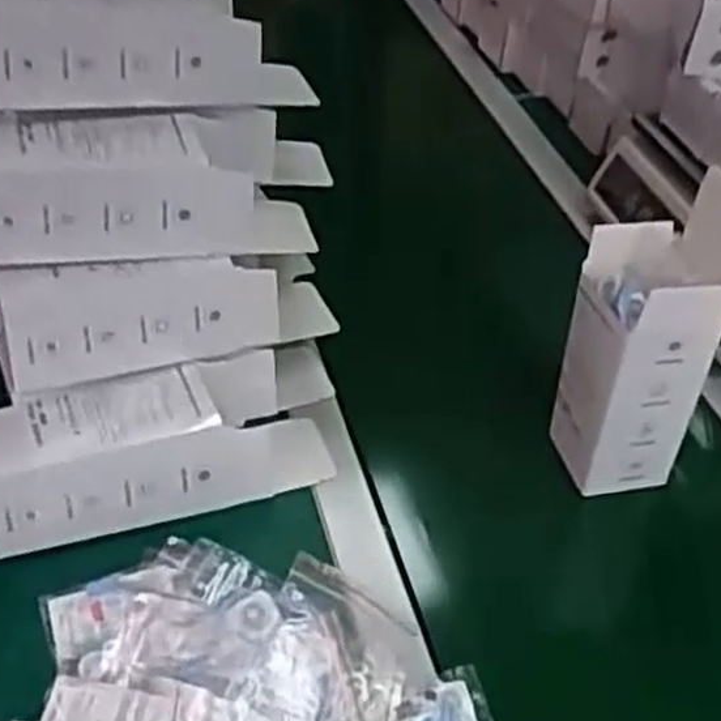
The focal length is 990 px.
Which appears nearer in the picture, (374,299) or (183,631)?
(183,631)

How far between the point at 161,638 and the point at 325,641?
104mm

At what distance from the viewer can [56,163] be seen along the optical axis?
2.182ft

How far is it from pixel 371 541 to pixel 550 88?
0.692 m

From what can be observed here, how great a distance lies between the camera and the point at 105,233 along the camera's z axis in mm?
683

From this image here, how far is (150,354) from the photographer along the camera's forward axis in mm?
722

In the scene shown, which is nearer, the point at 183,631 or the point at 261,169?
the point at 183,631

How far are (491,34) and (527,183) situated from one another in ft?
0.799

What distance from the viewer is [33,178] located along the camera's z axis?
661 millimetres

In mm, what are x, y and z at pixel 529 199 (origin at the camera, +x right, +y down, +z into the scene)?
(206, -196, 1201)

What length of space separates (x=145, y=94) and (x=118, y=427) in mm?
241

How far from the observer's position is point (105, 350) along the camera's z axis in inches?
27.92

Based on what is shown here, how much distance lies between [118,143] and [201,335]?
0.486 feet

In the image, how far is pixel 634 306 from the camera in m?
0.651

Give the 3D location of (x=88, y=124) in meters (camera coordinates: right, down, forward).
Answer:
(-0.191, -0.166, 0.704)

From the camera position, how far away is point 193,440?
692 millimetres

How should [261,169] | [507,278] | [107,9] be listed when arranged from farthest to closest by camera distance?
[507,278], [261,169], [107,9]

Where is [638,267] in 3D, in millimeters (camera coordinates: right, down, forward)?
(198, -67, 702)

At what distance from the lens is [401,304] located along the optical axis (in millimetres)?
1238

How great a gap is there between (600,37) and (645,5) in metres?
0.061

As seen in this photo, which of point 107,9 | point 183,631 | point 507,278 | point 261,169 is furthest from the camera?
point 507,278

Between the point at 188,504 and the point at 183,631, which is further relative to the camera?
the point at 188,504

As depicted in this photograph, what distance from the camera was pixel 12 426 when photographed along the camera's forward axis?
682mm
